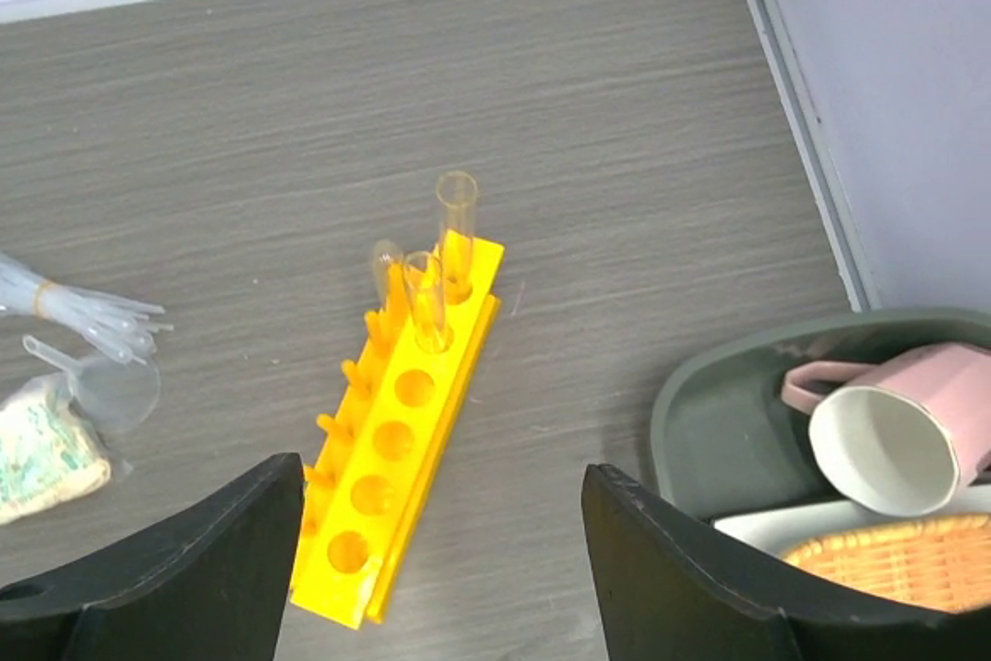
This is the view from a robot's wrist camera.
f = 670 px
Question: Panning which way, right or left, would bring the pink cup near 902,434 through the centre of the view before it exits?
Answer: Right.

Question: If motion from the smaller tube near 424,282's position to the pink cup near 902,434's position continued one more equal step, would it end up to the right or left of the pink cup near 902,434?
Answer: Right.

